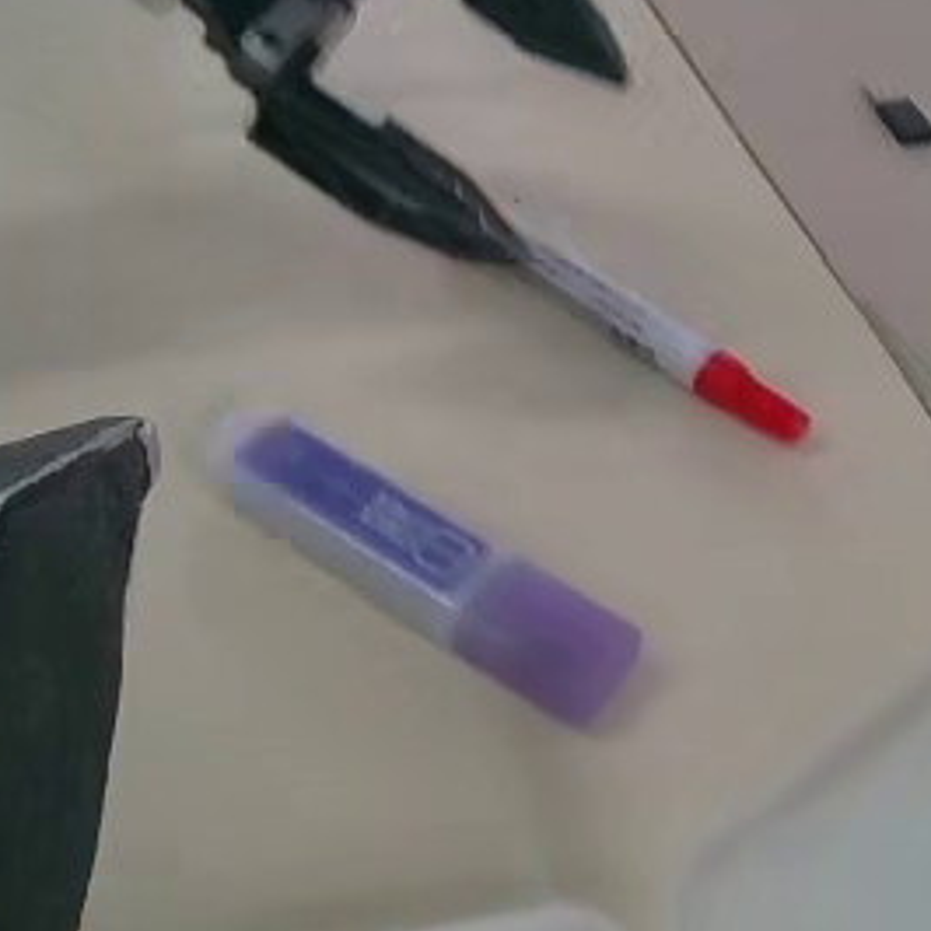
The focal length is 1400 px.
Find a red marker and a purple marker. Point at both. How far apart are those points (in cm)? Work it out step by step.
Red marker: at (621, 313), depth ≈ 38.9 cm
Purple marker: at (533, 631), depth ≈ 29.8 cm
Gap across the image ≈ 7.3 cm
Depth gap = 38.9 - 29.8 = 9.1 cm
Distance = sqrt(gap across the image^2 + depth gap^2) = sqrt(7.3^2 + 9.1^2) = 11.7 cm
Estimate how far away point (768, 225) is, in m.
0.440
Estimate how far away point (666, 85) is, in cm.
49.6
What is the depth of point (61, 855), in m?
0.082
